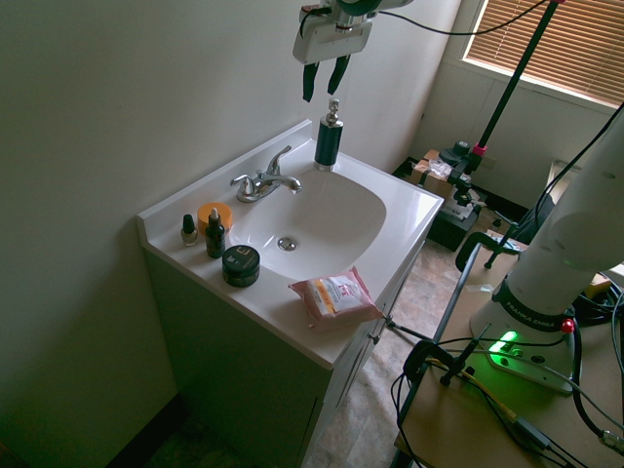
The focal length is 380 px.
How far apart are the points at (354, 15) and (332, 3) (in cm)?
11.9
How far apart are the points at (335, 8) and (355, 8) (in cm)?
13.0
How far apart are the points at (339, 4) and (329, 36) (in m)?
0.14
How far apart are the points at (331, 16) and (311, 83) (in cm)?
13.7
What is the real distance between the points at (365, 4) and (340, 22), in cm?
14.8
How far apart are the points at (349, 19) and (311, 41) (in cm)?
8.5
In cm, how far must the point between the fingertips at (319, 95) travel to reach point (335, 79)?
5.2
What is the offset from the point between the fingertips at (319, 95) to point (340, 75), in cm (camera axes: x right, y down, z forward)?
4.9, -4.2, -0.9
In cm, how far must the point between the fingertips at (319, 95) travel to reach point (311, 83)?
6.9
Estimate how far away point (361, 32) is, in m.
0.83
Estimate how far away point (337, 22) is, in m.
0.74
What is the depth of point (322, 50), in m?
0.78
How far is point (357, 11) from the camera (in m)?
0.62
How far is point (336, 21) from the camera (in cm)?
74.1
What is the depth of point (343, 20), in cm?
74.0
